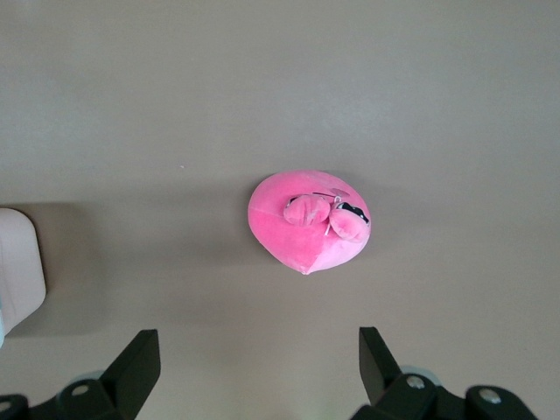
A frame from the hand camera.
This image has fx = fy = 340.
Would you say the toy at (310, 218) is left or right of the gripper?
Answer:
right
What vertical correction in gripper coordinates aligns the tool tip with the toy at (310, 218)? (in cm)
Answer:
up 2.4
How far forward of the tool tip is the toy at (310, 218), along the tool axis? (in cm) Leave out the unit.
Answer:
24.0
